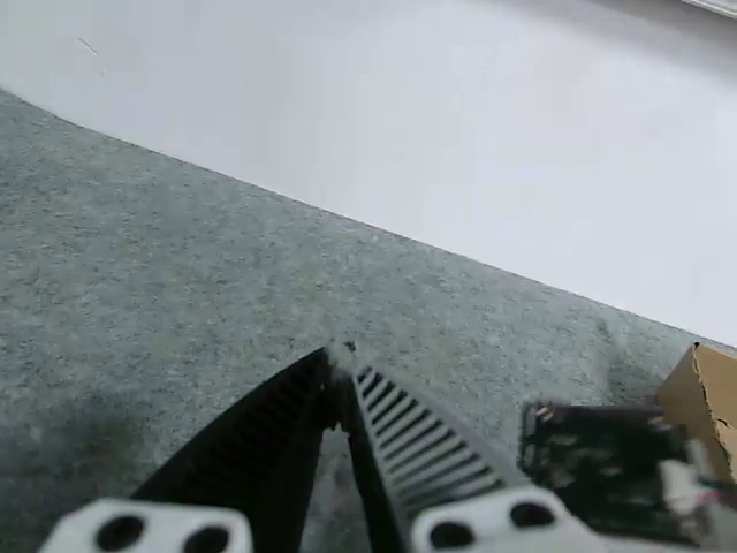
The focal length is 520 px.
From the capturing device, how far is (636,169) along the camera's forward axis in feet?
1.432

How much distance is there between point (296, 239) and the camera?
1.450ft

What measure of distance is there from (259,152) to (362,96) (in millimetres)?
113

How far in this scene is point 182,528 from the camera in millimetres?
70

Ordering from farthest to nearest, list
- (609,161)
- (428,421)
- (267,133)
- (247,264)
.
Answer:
1. (267,133)
2. (609,161)
3. (247,264)
4. (428,421)

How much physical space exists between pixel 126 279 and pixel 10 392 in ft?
0.356

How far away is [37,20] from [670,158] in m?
0.573

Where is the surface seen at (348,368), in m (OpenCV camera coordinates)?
(-0.005, 0.022, 0.125)

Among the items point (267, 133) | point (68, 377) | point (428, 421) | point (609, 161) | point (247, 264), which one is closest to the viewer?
point (428, 421)

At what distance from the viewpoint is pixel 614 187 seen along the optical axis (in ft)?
1.463

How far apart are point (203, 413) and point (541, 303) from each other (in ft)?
1.012

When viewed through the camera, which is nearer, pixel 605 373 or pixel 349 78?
pixel 605 373

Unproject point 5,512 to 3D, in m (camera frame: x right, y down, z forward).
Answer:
(-0.146, 0.095, 0.207)

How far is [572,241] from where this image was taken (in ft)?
1.557

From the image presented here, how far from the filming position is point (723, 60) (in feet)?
1.277

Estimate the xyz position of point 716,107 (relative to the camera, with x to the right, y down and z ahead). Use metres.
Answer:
(0.272, -0.132, 0.404)

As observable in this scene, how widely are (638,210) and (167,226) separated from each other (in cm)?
39.5

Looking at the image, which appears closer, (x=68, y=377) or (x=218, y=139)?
(x=68, y=377)

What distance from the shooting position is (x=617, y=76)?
0.407 meters

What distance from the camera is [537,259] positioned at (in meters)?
0.489

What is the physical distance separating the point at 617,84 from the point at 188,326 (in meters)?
0.368

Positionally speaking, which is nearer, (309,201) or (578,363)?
(578,363)

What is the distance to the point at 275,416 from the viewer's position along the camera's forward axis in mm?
104
